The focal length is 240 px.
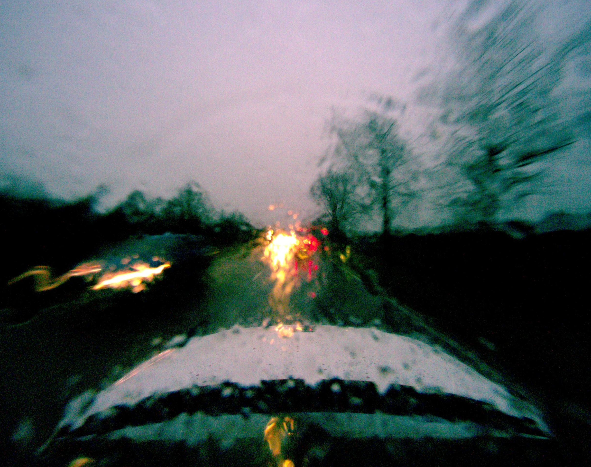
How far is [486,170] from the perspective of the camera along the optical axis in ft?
27.8

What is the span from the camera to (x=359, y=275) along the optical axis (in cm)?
951

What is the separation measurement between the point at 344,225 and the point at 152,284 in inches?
1013

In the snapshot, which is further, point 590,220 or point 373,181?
point 373,181

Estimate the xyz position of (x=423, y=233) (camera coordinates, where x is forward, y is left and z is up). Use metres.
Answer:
(12.18, -6.58, 0.01)

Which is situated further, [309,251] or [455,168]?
[309,251]

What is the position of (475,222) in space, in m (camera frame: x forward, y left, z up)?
(8.83, -6.70, 0.39)

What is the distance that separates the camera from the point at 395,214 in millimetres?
15580

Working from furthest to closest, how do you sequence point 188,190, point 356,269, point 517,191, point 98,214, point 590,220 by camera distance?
point 188,190
point 98,214
point 356,269
point 517,191
point 590,220

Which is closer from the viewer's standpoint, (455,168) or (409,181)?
(455,168)

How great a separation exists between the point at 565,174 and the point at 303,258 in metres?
14.1

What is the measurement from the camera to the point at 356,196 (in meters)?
28.1

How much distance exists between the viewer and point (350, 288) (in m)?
13.5

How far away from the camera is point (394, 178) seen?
13.0 meters

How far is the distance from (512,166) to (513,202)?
1071mm

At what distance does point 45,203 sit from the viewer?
1001 centimetres

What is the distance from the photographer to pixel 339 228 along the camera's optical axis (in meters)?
30.2

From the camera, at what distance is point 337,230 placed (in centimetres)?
3040

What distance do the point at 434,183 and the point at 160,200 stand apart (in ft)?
67.3

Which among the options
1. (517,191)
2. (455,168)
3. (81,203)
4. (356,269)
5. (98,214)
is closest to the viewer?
(517,191)

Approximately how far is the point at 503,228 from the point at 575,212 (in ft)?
5.94

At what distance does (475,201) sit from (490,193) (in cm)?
49

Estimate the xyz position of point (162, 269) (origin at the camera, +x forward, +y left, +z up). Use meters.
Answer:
(5.64, 3.17, -0.85)
